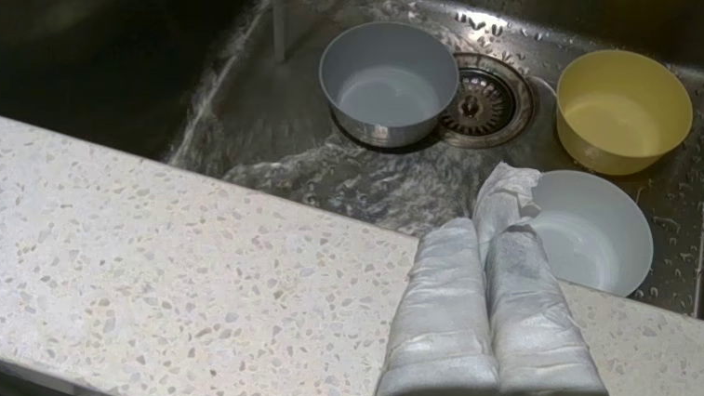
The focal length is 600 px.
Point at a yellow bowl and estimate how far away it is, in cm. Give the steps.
Location: (626, 109)
Edges: (557, 112), (691, 112)
Span in the image = 691 − 557 = 134 px
Physical span ≈ 11.4 cm
Distance from the camera = focal length × physical span / span in the image = 600 × 11.4 / 134 = 51.0 cm
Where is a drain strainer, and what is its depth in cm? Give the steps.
Location: (485, 118)
Edges: (456, 97), (531, 115)
Span in the image = √((531 − 456)² + (115 − 97)²) = 77 px
Physical span ≈ 7.2 cm
Distance from the camera = focal length × physical span / span in the image = 600 × 7.2 / 77 = 56.1 cm
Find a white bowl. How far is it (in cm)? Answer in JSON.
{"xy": [589, 222], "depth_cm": 49.6}
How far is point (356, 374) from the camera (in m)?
0.221
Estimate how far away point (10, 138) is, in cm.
26.1
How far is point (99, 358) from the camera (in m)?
0.218
